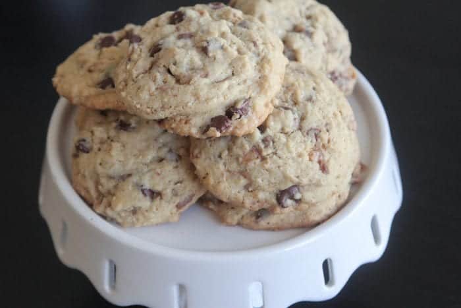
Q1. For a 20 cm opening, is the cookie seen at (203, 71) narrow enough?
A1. yes

